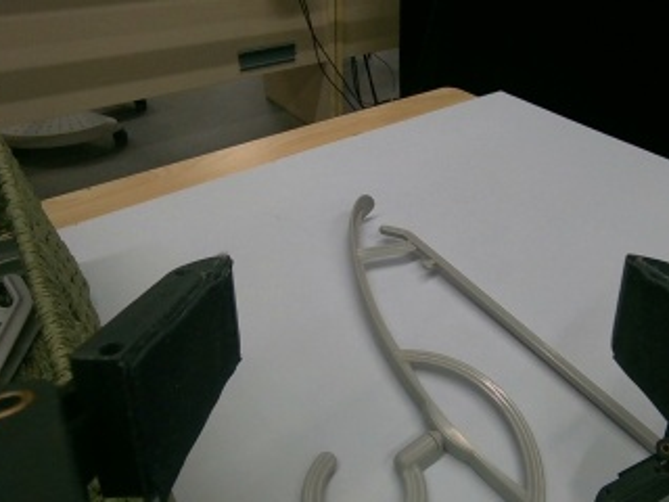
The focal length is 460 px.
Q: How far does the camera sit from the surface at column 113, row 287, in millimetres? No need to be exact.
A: The surface at column 113, row 287 appears at a camera distance of 363 mm.
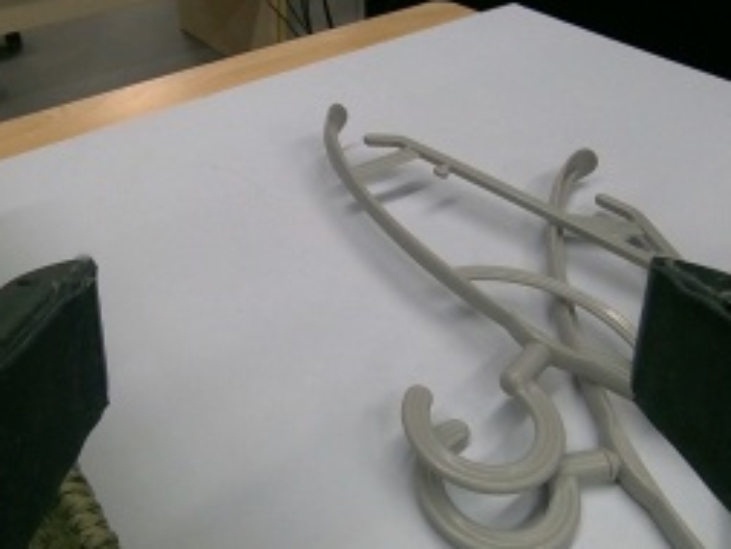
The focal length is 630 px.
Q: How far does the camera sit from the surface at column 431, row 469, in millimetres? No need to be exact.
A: The surface at column 431, row 469 appears at a camera distance of 246 mm.
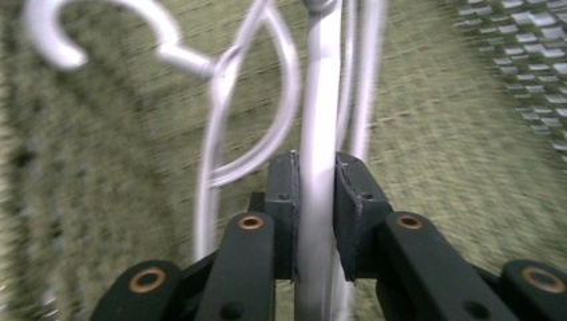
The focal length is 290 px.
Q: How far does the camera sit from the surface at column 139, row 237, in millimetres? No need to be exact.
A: The surface at column 139, row 237 appears at a camera distance of 145 mm.
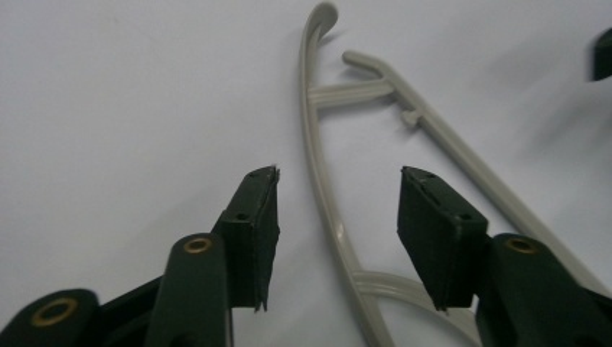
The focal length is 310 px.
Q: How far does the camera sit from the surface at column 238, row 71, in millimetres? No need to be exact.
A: The surface at column 238, row 71 appears at a camera distance of 203 mm.
